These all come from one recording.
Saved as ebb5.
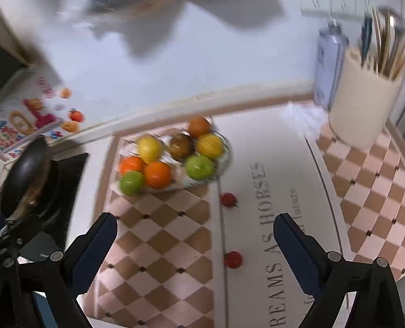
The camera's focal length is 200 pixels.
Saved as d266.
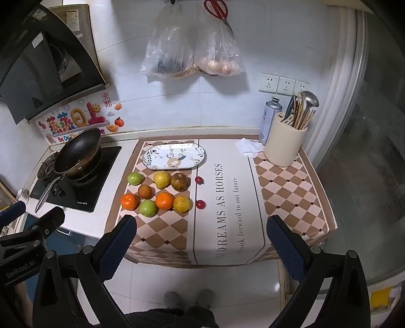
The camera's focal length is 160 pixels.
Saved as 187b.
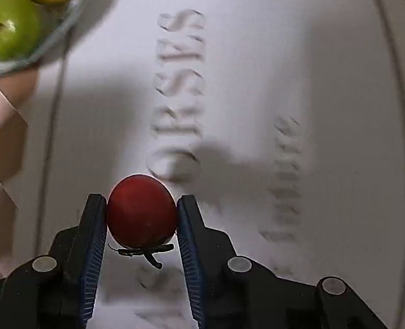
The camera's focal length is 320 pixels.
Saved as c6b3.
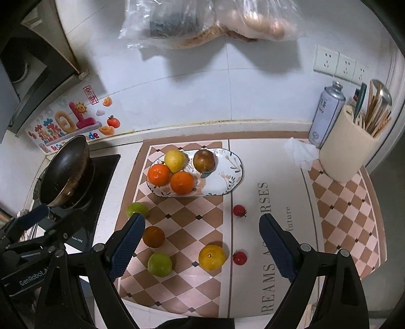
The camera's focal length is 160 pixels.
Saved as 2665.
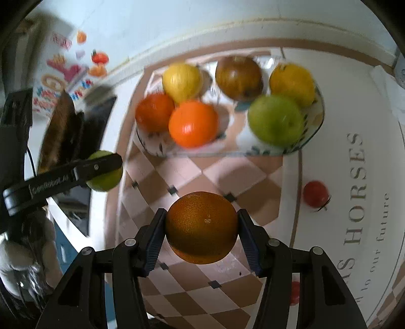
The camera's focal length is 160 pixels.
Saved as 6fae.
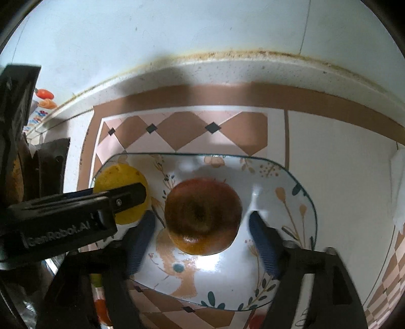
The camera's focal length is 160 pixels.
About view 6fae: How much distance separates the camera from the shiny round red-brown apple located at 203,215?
9.6 centimeters.
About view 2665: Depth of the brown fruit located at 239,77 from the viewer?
14.4 centimeters.
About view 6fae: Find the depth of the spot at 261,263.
12.8 centimeters.
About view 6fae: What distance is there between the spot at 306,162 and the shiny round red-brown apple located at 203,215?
12.0 centimeters.
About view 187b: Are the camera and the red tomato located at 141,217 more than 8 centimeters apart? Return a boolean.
True
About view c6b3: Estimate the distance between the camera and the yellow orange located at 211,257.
27.2 centimeters.
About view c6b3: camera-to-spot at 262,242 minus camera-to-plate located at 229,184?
-9.1 centimeters.
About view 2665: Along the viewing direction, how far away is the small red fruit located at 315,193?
12.6 centimeters.
